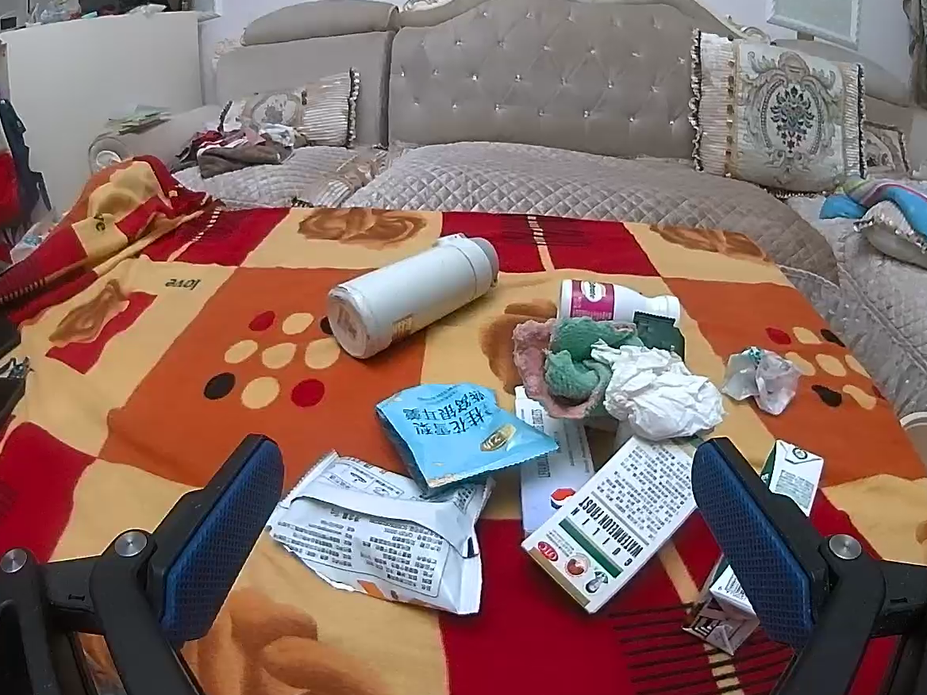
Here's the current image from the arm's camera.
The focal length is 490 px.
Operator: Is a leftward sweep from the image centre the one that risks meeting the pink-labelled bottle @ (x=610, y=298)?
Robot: no
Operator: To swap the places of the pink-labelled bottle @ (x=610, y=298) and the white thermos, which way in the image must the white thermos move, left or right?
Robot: right
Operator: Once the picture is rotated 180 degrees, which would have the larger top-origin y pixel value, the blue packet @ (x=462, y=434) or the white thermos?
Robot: the white thermos
